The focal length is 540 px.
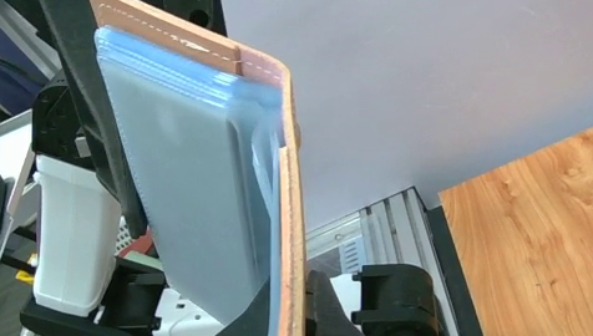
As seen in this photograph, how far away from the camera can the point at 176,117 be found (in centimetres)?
14.3

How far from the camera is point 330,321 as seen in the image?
0.103 m

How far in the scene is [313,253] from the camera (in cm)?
79.4

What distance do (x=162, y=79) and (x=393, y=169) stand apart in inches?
25.71

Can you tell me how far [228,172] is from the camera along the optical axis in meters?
0.141

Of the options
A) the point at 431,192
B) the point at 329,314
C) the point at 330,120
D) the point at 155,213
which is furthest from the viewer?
the point at 431,192

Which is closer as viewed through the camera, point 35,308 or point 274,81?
point 274,81

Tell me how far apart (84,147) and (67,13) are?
0.152m

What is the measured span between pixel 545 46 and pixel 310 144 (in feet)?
1.062

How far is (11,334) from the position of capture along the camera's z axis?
2.923 meters

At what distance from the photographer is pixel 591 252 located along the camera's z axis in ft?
1.810

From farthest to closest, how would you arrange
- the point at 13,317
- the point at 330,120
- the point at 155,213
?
the point at 13,317 > the point at 330,120 > the point at 155,213

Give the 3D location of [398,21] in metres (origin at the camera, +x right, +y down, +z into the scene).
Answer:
(0.123, -0.174, 0.653)

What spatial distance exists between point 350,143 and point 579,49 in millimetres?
314

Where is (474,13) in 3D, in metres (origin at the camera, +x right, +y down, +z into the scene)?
(0.213, -0.184, 0.645)

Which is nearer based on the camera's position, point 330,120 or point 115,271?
point 115,271

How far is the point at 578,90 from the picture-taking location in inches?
27.31

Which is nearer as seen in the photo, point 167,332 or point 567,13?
point 167,332

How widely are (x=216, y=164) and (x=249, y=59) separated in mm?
30

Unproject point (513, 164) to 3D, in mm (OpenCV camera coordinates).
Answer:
(294, -4, 711)

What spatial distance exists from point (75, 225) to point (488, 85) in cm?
52.7

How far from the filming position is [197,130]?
0.457 feet

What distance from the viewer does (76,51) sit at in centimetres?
21.4
